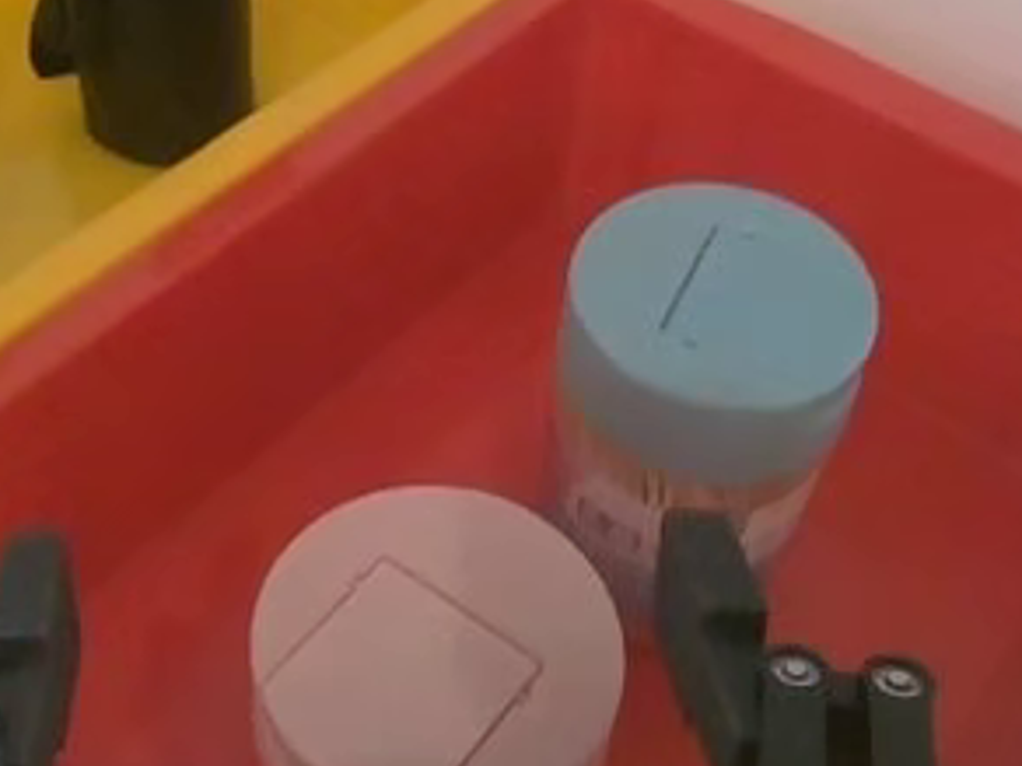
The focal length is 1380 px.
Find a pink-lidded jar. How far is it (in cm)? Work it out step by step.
Position in the image: (432, 655)
Edges: (253, 666), (624, 666)
Apparent size = 624 − 253 = 371 px
Actual size ≈ 4.7 cm
Distance from the camera = focal length × actual size / apparent size = 1380 × 4.7 / 371 = 17.5 cm
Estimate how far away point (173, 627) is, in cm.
27.0
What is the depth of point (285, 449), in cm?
29.6
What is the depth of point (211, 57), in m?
0.337
